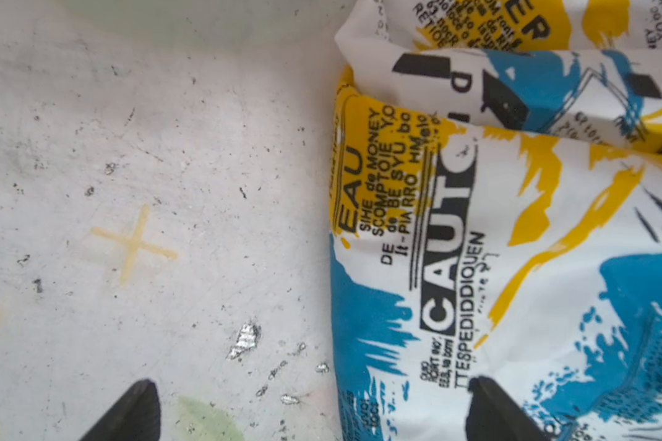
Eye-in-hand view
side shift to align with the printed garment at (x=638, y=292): 3.9 inches right
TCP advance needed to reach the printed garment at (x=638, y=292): 1.4 inches
